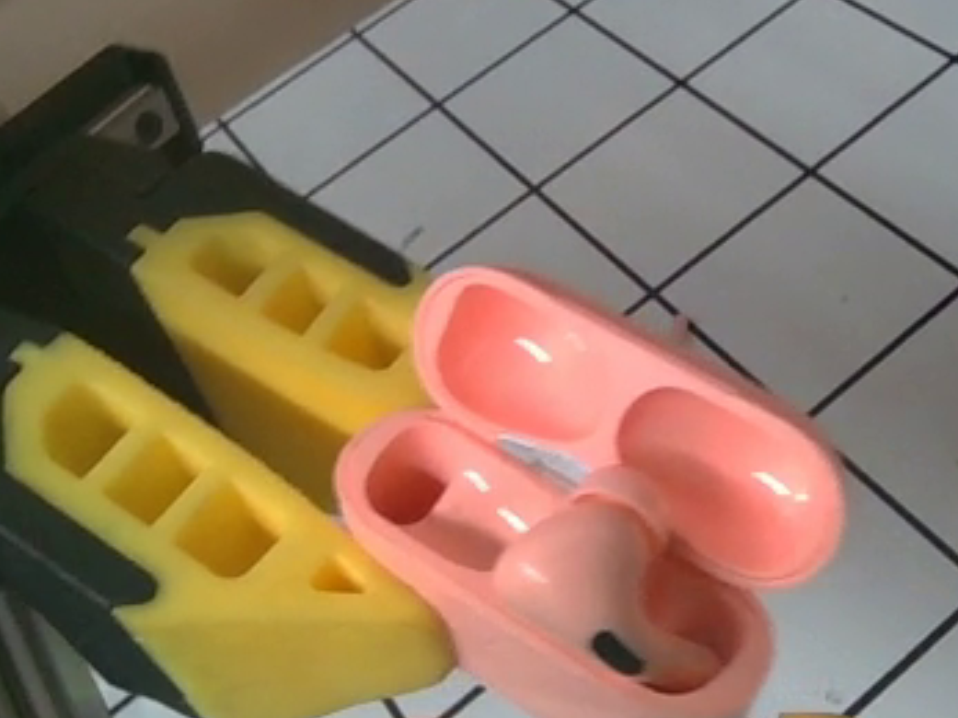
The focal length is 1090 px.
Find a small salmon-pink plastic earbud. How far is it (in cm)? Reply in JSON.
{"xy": [570, 575], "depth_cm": 11.7}
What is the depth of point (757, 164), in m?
0.54
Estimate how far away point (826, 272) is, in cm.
49.4
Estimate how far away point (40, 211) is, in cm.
16.0
